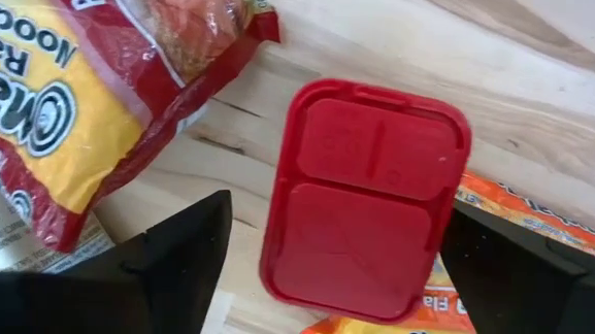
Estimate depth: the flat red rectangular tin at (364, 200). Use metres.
Around 0.087 m
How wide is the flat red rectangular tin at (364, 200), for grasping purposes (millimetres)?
Around 47 mm
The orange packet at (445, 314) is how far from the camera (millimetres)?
Around 152 mm
